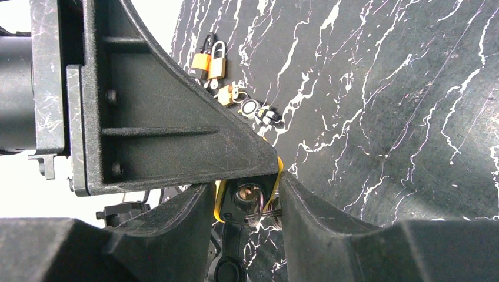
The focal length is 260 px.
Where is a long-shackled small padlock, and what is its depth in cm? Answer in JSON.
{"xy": [217, 64], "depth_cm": 41.5}
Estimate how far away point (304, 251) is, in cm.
7.6
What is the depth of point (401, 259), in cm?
3.4
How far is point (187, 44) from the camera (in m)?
0.512
